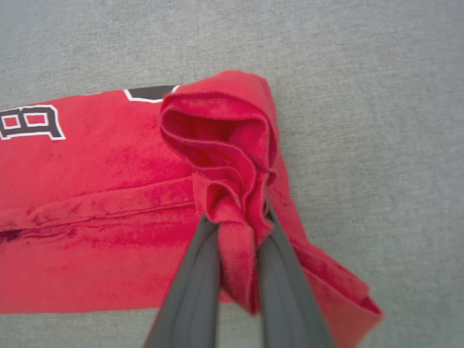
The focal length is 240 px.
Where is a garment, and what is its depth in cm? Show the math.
Position in the image: (76, 180)
Edge pixels: (150, 307), (162, 86)
Size in the image = √((162 - 150)² + (307 - 86)²) = 221 px
Actual size ≈ 14.6 cm
Depth = focal length · actual size / size in the image = 240 · 14.6 / 221 = 15.9 cm
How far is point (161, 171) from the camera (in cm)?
15.2
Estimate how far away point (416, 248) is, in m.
0.13
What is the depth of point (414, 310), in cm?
12.5
